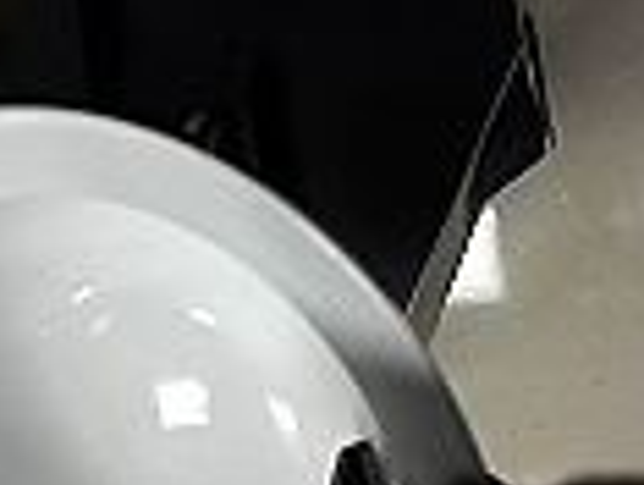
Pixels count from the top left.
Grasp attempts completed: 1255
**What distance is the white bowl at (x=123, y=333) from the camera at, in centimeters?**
15.2

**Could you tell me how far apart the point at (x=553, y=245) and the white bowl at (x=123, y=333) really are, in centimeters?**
62.4

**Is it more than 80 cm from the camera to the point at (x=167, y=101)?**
no

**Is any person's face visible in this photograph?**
No, none is visible.

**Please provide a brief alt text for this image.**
Glossy white bowl beside a dark object

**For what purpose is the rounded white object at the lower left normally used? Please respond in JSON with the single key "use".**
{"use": "holding food or other contents"}

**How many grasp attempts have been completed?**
1255 grasp attempts

